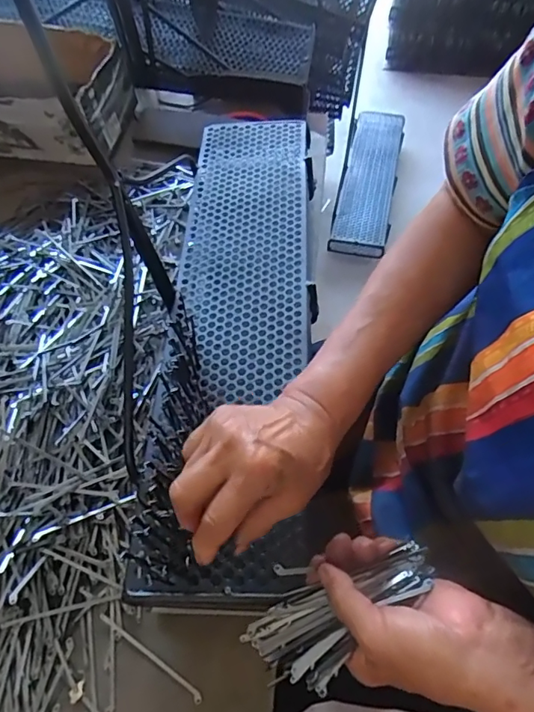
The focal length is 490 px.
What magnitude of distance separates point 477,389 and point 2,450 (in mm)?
434

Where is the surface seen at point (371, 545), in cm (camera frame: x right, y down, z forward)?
(7.0, 12.8, 33.3)

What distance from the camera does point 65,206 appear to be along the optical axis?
709mm

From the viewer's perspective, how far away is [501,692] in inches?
10.65

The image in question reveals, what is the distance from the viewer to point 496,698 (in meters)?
0.27

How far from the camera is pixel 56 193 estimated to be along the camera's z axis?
741mm

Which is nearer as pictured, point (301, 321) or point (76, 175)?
point (301, 321)

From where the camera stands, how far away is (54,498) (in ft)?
1.48

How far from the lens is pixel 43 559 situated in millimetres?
439

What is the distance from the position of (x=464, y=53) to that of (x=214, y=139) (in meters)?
1.43

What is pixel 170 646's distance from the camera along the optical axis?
16.74 inches

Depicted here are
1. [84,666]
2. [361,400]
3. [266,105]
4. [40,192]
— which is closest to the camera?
[361,400]

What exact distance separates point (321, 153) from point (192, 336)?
18.12 inches

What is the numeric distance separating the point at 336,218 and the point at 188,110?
0.60m

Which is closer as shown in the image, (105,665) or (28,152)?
(105,665)

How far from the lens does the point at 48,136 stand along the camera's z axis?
0.73 meters

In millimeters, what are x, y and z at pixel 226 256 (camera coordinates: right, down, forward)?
(-45, -113, 559)

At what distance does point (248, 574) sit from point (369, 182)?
1272 mm

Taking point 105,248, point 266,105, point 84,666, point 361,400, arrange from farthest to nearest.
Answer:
point 266,105 → point 105,248 → point 84,666 → point 361,400

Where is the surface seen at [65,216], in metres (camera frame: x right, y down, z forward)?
(-0.282, -0.195, 0.692)

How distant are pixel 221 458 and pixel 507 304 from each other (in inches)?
7.49

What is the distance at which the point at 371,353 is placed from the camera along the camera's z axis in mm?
366

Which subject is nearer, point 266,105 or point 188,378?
point 188,378
